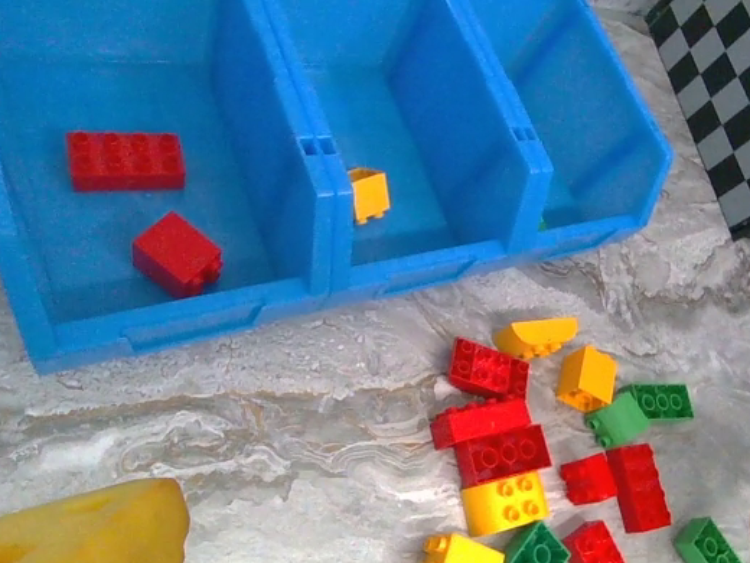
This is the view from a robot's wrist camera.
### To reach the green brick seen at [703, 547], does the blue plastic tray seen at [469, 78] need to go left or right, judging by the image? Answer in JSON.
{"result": "right"}

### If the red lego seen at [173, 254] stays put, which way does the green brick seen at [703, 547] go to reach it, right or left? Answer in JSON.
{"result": "left"}

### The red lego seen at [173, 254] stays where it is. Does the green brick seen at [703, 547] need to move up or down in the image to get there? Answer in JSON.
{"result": "up"}

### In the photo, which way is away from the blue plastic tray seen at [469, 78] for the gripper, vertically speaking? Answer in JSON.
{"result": "down"}

